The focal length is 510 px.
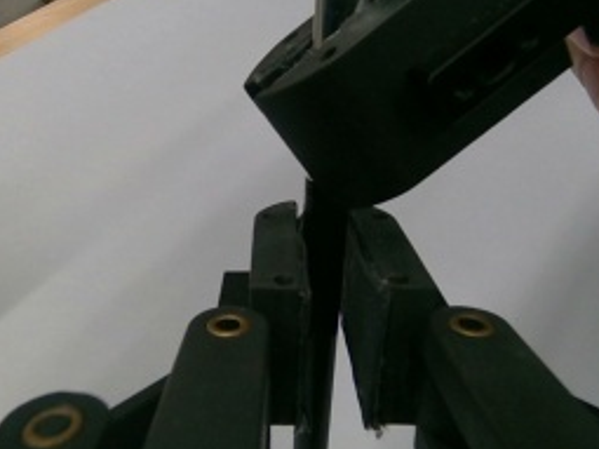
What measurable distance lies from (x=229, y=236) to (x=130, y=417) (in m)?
0.18

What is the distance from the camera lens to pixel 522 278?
0.21 meters

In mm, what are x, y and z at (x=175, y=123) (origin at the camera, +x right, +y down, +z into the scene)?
(-75, -61, 301)

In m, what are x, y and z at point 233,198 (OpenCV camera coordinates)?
(-0.034, -0.013, 0.257)

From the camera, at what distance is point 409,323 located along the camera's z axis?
77 mm

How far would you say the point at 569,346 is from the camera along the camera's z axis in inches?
7.63

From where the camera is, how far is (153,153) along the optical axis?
283 mm

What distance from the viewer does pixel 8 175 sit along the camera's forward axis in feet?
0.92

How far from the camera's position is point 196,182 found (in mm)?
266

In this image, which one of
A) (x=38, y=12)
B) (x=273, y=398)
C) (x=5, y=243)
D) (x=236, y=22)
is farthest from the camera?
(x=38, y=12)

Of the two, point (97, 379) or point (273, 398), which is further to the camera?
point (97, 379)

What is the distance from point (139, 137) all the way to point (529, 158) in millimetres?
213

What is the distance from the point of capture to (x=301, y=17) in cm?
37.2

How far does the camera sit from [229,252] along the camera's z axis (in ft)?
0.77

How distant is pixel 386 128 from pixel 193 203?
19.7 centimetres

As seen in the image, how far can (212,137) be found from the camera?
0.951 ft

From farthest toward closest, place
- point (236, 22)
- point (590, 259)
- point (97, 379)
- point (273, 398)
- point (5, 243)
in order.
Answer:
point (236, 22)
point (5, 243)
point (590, 259)
point (97, 379)
point (273, 398)

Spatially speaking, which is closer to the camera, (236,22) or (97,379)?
(97,379)

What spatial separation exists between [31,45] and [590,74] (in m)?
0.38

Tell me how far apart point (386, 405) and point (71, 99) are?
31.5 centimetres

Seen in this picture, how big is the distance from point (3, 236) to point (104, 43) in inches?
7.35

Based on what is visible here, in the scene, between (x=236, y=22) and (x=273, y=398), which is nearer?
(x=273, y=398)

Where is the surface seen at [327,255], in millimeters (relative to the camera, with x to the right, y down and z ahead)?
(5, 6, 94)
